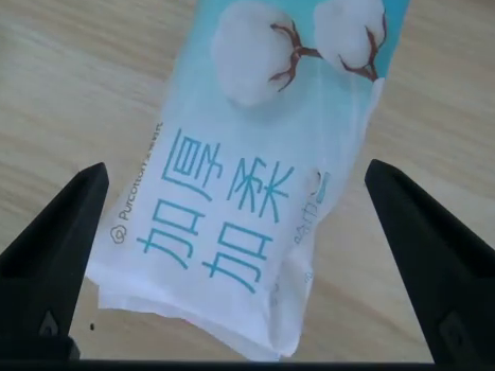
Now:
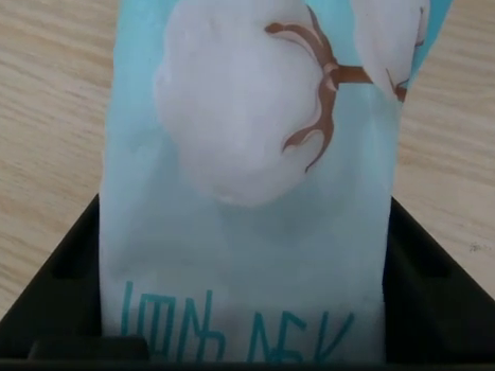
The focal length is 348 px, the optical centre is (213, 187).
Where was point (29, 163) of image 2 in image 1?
[43, 113]
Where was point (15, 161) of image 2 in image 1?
[32, 111]
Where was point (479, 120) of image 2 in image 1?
hidden
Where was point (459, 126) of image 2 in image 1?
hidden
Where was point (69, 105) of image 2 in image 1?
[81, 72]
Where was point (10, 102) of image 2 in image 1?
[33, 67]
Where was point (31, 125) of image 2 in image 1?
[48, 85]
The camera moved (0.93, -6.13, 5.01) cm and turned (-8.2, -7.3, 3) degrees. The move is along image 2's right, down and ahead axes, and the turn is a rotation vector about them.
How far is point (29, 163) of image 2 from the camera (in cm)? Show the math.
Match in image 1: (43, 113)
Lens distortion: small
Without the rotation = (43, 113) rotated by (8.2, 7.3, -3) degrees = (85, 72)
Disparity in y = 72 - 163 = -91 px
Pixels from centre = 72 - 187 = -115 px
Depth = (focal length * move down - pixels from centre * move ahead) / disparity = (348 * (-6.13) - (-115) * 5.01) / (-91) = (-2133.24 - (-576.15)) / (-91) = -1557.09 / (-91) = 17.1 cm
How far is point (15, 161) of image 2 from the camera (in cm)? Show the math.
Match in image 1: (32, 111)
Lens distortion: small
Without the rotation = (32, 111) rotated by (8.2, 7.3, -3) degrees = (74, 71)
Disparity in y = 71 - 161 = -90 px
Pixels from centre = 71 - 187 = -116 px
Depth = (focal length * move down - pixels from centre * move ahead) / disparity = (348 * (-6.13) - (-116) * 5.01) / (-90) = (-2133.24 - (-581.16)) / (-90) = -1552.08 / (-90) = 17.2 cm
